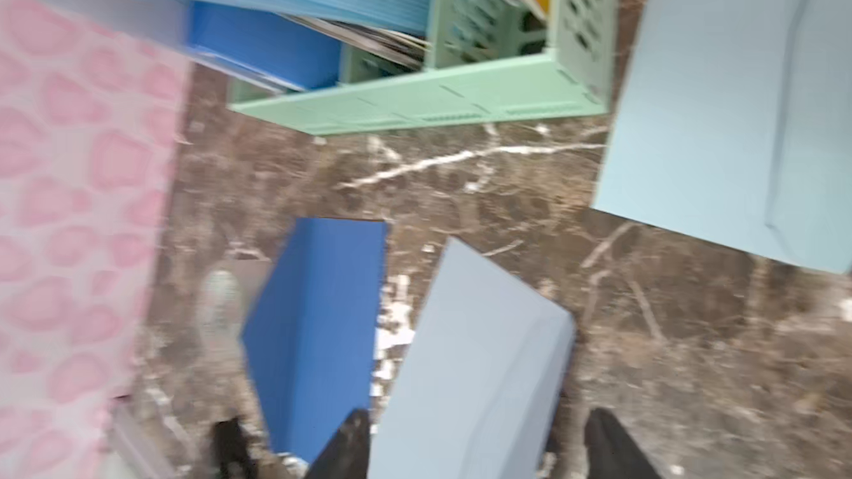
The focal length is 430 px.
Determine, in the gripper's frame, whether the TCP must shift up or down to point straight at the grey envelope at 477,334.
down
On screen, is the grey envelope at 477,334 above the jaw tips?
yes
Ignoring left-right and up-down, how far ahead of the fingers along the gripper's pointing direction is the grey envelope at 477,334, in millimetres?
180 millimetres
